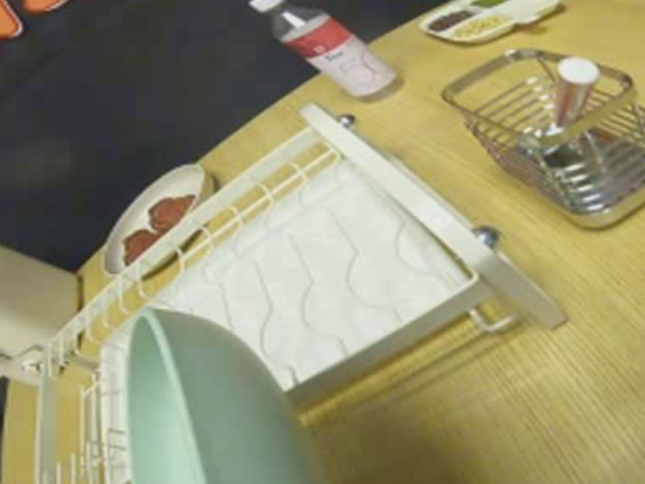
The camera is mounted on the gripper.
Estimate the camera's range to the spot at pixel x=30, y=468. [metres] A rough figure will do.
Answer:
0.56 m
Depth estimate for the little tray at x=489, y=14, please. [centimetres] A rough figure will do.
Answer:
52 cm
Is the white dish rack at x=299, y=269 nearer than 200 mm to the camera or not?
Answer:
No
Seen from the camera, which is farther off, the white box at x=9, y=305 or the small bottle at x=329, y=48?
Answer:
The white box
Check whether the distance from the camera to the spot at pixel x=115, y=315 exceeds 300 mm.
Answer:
Yes
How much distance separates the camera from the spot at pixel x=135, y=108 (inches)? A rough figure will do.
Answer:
30 in
